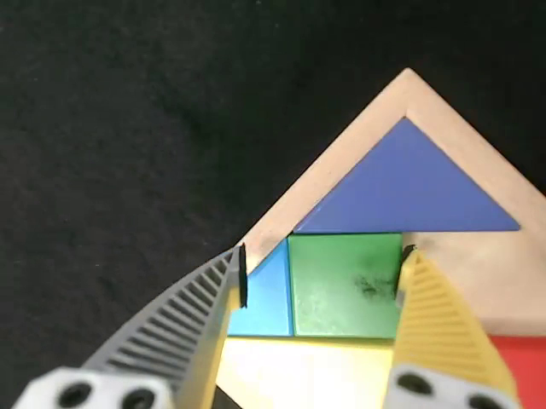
Estimate the camera's range to the square wooden tray at (333, 169). I need it in cm. Round it.
12 cm
For the log: distance between the green square at (345, 285) and the square wooden tray at (333, 169), in cm? Round it.
4 cm
Give me the range from the camera to the green square at (345, 285). I need it in cm. Round it.
13 cm
Camera distance of the dark blue triangle at (401, 192), in cm? Round it.
12 cm
